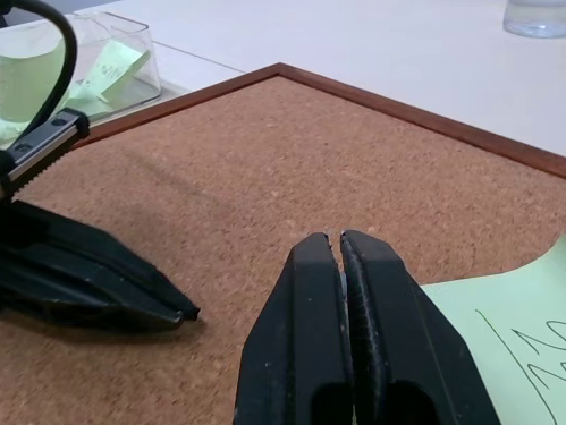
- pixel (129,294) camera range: 14 centimeters
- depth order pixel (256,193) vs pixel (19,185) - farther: pixel (256,193)
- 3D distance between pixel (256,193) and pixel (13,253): 11 centimeters
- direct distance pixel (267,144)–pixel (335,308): 20 centimeters
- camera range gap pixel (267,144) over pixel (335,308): 19 centimeters
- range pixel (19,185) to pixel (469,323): 16 centimeters
